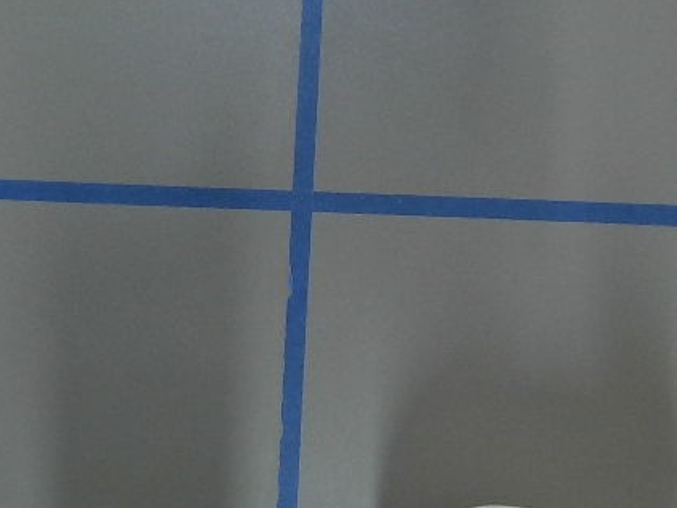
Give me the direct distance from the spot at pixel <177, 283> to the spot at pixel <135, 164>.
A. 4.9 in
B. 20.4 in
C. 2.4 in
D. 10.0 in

C.

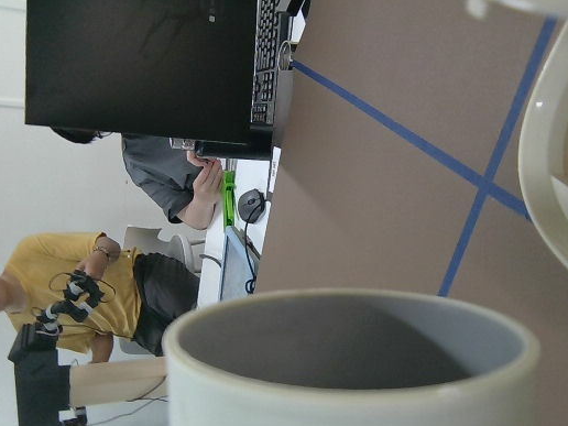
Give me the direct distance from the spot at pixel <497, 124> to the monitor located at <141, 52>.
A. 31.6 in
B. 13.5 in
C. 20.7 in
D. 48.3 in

C.

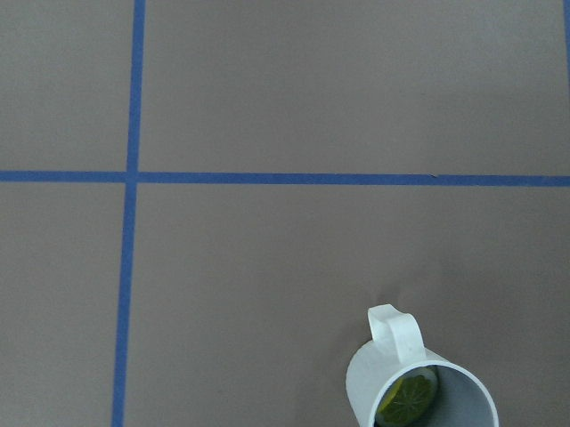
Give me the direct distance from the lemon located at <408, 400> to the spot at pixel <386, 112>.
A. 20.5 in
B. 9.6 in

B.

